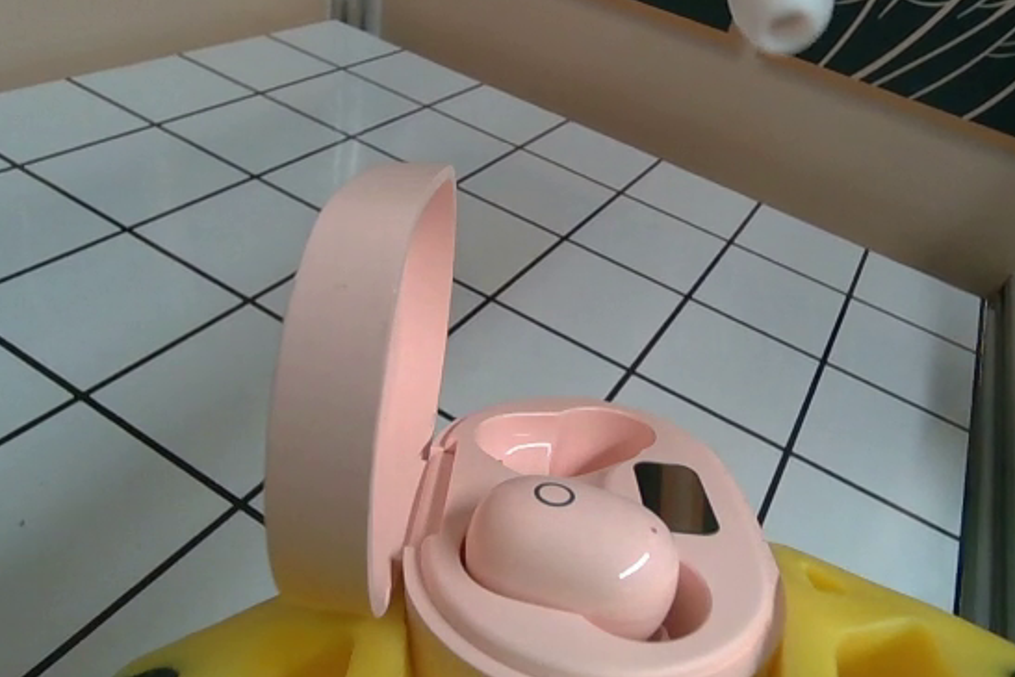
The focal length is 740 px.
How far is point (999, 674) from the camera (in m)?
0.062
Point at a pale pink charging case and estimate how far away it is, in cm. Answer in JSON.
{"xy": [372, 501], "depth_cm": 6.0}
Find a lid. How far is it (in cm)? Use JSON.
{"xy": [355, 399], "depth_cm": 5.4}
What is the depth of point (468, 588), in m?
0.068
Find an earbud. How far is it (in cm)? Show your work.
Pixel: (565, 544)
Endpoints: (473, 514), (676, 585)
Apparent size = sqrt((676 - 473)^2 + (585 - 514)^2) = 215 px
Real size ≈ 2.1 cm
Distance from the camera = focal length * real size / apparent size = 740 * 2.1 / 215 = 7.2 cm
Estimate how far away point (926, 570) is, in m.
0.367
